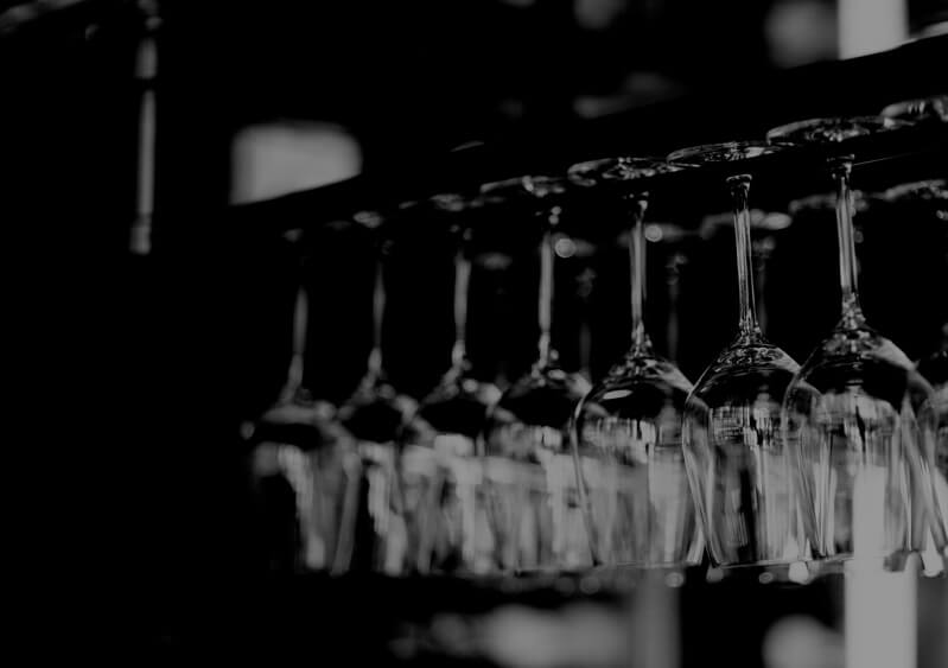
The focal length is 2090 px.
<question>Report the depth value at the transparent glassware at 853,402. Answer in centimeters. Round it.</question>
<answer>It's about 101 centimeters away.</answer>
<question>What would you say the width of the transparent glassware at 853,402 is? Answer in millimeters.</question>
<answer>69 millimeters or so.</answer>
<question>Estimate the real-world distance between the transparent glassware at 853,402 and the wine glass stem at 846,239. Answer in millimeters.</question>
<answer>Straight line: 85 millimeters.</answer>
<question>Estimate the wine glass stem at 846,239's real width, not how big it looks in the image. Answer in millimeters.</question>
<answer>Just about 8 millimeters.</answer>
